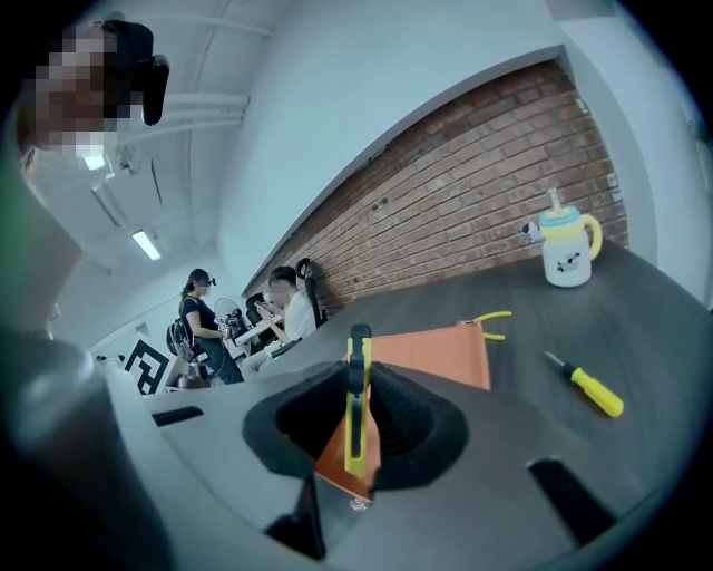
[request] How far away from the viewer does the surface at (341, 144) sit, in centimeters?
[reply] Close to 68.3 cm.
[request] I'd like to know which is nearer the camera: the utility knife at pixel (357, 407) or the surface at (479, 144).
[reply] The utility knife at pixel (357, 407) is nearer the lens.
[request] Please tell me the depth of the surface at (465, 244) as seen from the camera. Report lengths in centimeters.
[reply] Its depth is about 66.5 cm.
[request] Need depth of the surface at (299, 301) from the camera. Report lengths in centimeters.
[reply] Approximately 116.0 cm.
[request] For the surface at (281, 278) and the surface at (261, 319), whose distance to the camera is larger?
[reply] The surface at (261, 319) is the farther one.
